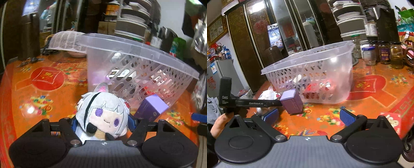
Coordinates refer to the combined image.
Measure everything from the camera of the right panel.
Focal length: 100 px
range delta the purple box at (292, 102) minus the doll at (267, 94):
-4.5 cm
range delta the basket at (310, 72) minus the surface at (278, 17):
-80.9 cm
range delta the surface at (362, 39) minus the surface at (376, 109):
30.9 cm
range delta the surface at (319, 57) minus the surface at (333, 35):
-108.7 cm
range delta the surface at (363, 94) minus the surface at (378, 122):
15.4 cm
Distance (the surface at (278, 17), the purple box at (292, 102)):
130.8 cm
